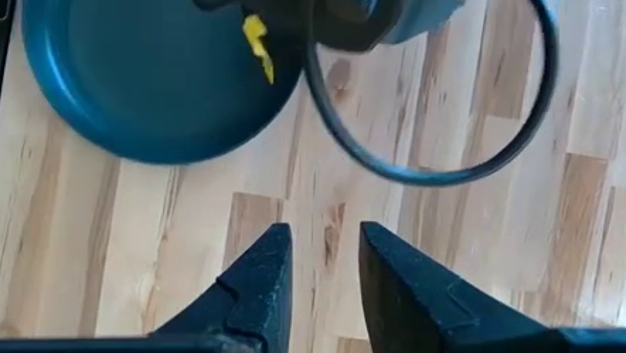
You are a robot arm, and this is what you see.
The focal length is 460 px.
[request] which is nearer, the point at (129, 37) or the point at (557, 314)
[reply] The point at (129, 37).
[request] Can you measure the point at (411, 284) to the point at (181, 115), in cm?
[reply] 29.3 cm.
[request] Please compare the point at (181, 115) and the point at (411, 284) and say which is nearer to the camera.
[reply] The point at (411, 284).
